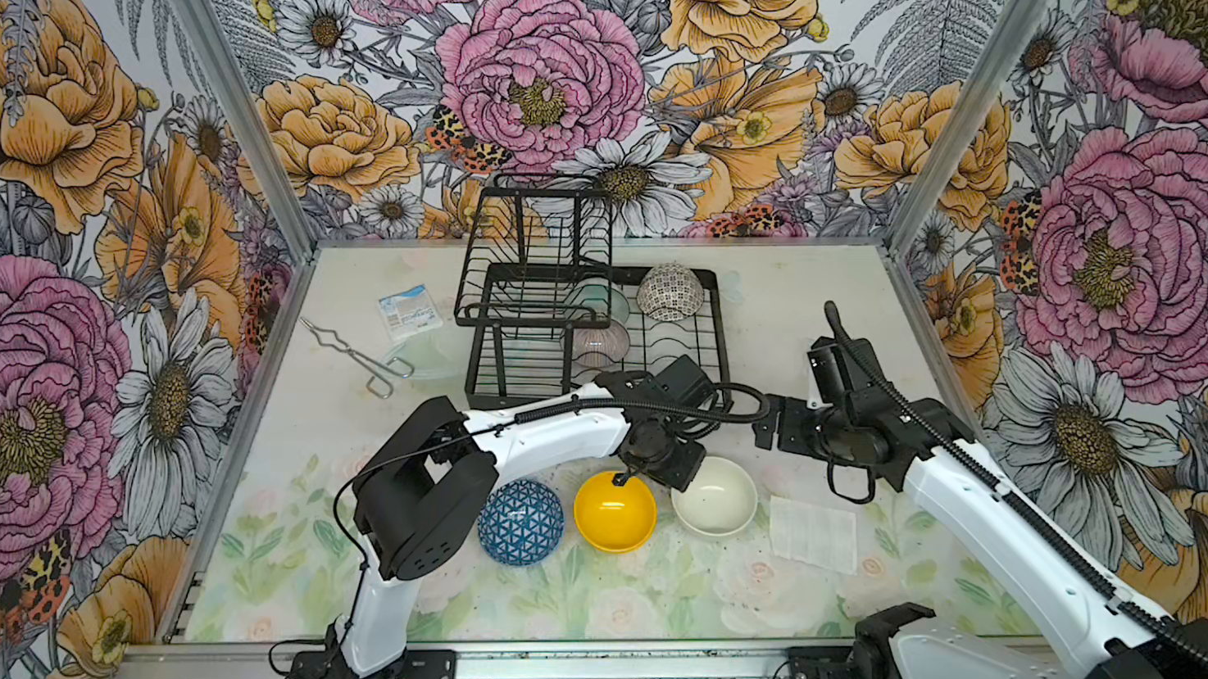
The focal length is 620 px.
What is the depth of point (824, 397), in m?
0.663
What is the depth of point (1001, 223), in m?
0.987
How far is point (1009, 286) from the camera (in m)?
0.970
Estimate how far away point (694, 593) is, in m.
0.825
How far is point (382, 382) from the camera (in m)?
1.034
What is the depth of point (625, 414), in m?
0.628
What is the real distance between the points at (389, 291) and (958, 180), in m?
1.041
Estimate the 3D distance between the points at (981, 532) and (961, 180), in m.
0.788
